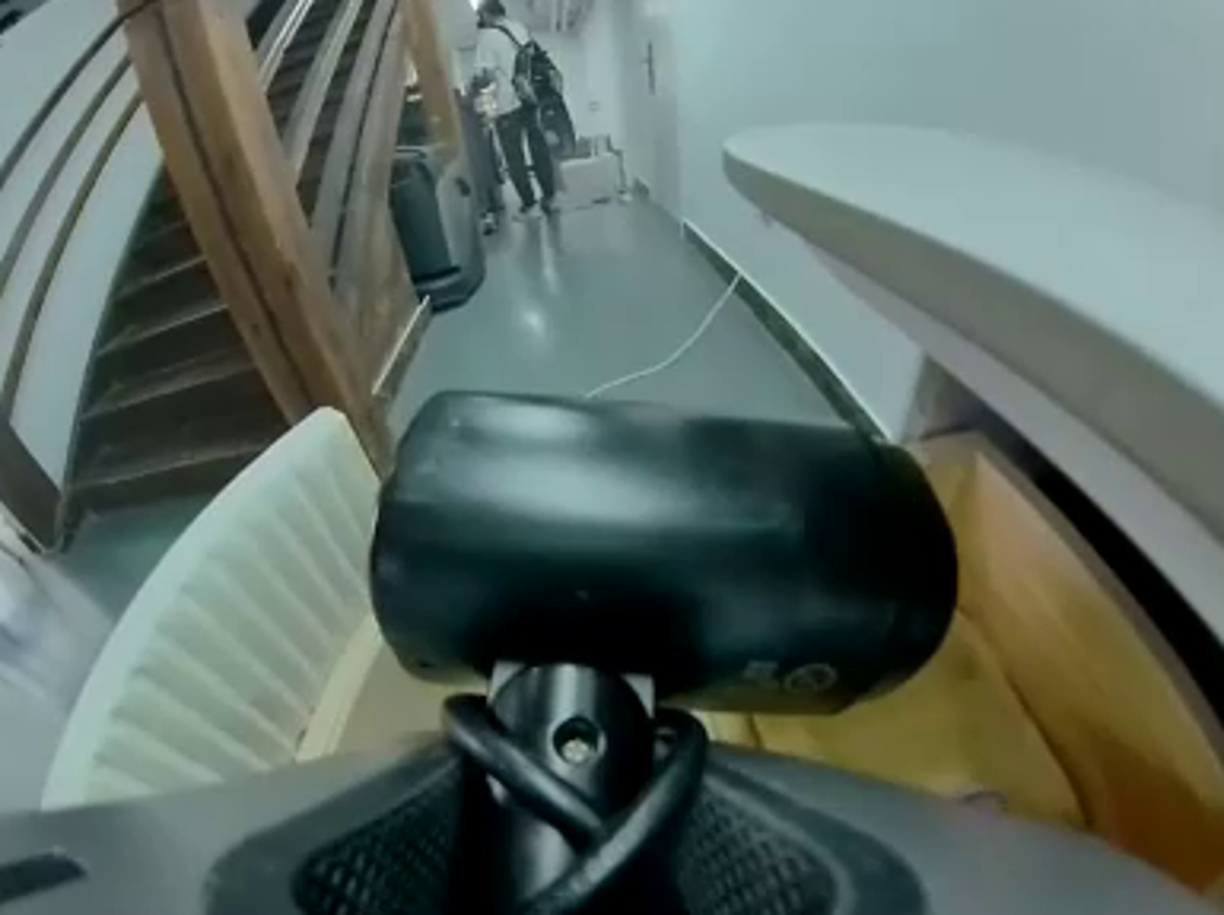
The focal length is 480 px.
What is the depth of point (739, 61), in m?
1.243
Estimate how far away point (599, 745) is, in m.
0.088
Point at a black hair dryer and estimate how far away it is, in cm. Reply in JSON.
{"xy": [666, 544], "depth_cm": 8.7}
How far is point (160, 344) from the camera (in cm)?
132.4
